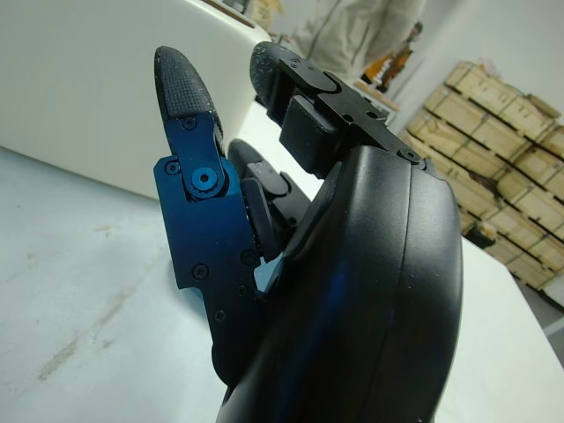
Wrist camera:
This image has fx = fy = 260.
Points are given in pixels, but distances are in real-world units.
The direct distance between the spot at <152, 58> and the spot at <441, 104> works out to 284.6 centimetres.
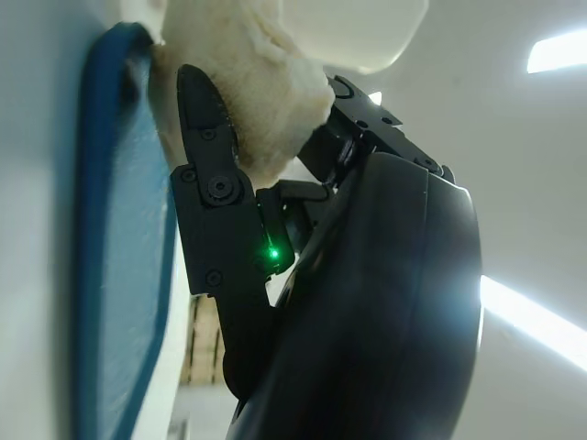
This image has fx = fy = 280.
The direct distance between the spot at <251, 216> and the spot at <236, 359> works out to 3.7 centimetres.
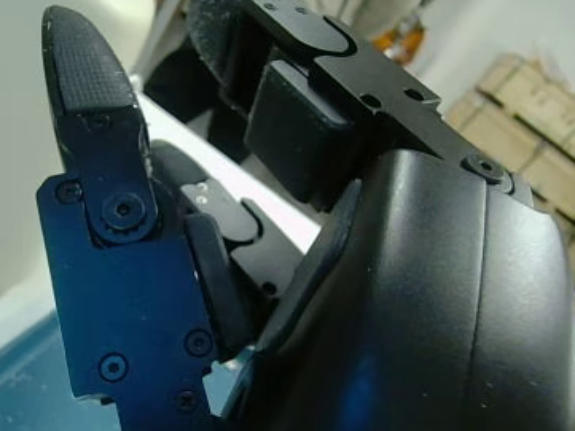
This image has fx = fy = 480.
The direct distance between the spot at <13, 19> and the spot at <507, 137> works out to 295.5 centimetres.
